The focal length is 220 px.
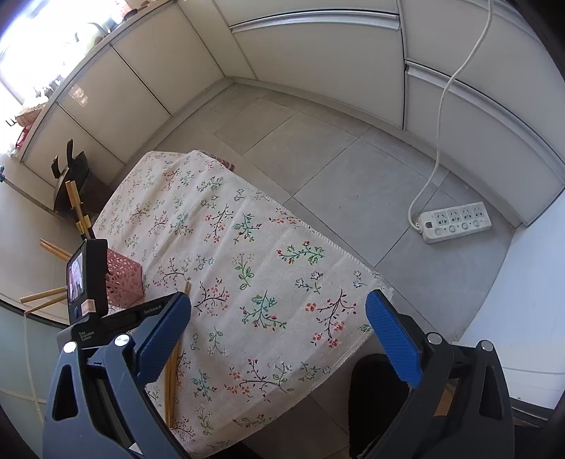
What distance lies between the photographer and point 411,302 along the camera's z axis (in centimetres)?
39.3

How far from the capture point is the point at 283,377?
0.627 feet

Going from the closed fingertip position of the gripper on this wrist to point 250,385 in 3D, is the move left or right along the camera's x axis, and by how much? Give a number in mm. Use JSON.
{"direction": "left", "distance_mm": 33}

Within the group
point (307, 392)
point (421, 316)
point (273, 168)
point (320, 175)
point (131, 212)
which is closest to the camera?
point (307, 392)

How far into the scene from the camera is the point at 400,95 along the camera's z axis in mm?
384

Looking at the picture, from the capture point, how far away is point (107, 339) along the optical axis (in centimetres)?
12.7

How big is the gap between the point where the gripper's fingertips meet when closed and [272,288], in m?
0.11

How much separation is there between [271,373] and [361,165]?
1.859 feet

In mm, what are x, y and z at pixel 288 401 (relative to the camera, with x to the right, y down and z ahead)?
(10, 182, 184)

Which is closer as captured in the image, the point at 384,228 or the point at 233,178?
the point at 233,178

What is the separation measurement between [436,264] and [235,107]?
107.7cm

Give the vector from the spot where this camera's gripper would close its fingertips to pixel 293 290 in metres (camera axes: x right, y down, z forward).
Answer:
(0.015, 0.025, 0.099)

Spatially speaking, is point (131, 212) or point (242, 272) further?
point (131, 212)

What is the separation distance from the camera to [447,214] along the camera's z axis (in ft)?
1.31

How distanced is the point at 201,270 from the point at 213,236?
51 millimetres

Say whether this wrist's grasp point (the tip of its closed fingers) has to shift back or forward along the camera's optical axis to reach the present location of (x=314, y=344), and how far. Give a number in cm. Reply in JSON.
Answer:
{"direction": "forward", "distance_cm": 6.8}

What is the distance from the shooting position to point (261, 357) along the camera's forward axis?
0.685 feet

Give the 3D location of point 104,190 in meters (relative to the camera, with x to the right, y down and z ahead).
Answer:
(-0.930, -0.232, 0.868)

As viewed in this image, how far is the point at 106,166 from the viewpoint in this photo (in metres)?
0.94

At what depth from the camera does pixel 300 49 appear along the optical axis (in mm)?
488

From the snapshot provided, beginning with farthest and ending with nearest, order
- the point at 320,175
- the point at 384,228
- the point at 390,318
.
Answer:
the point at 320,175, the point at 384,228, the point at 390,318

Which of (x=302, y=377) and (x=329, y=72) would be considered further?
(x=329, y=72)

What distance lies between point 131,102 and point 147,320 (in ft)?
4.21

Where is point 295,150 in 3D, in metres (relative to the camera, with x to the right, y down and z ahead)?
(0.053, -0.274, 0.682)

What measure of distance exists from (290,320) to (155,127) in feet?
4.27

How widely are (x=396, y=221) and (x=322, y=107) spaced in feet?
1.76

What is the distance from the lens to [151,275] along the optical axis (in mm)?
314
